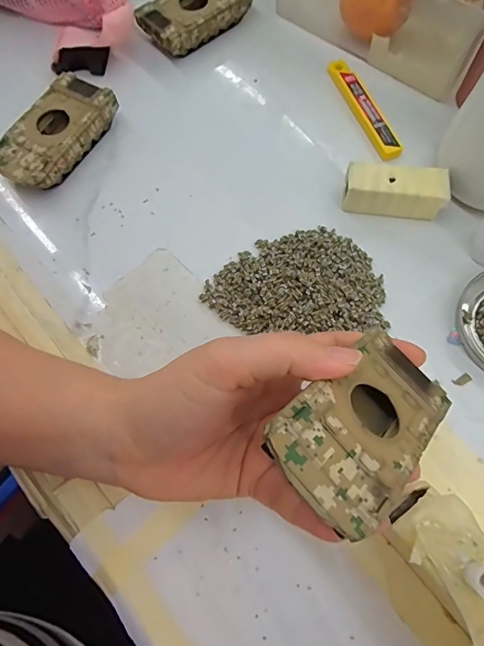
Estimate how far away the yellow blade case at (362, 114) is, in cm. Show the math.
Endpoints: (334, 61), (395, 158)
Physical size ≈ 9.0 cm
Size in pixels = √((395 − 334)² + (158 − 61)²) = 115 px
Focal length ≈ 430 px
Distance from the camera = focal length × physical size / size in pixels = 430 × 9.0 / 115 = 33.7 cm
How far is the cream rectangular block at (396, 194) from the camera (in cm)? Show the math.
Endpoints: (344, 187), (450, 195)
Physical size ≈ 7.3 cm
Size in pixels = √((450 − 344)² + (195 − 187)²) = 106 px
Distance from the camera = focal length × physical size / size in pixels = 430 × 7.3 / 106 = 29.6 cm
